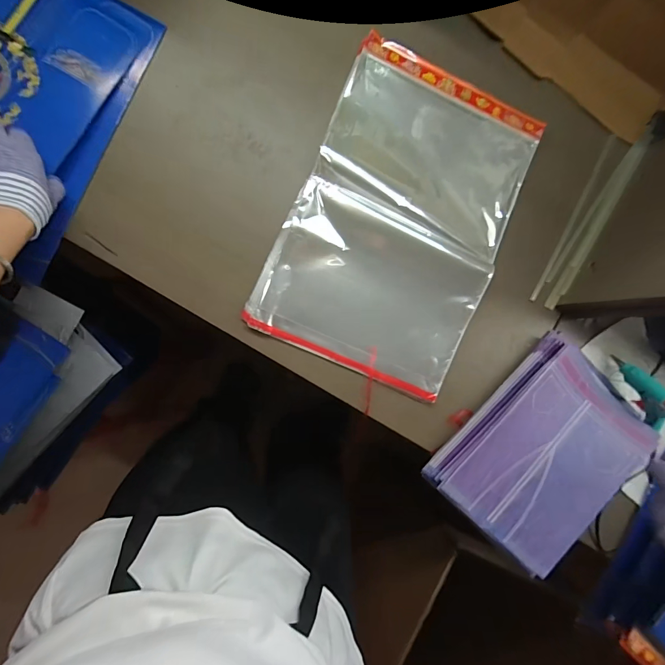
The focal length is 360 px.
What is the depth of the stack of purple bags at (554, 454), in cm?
54.5
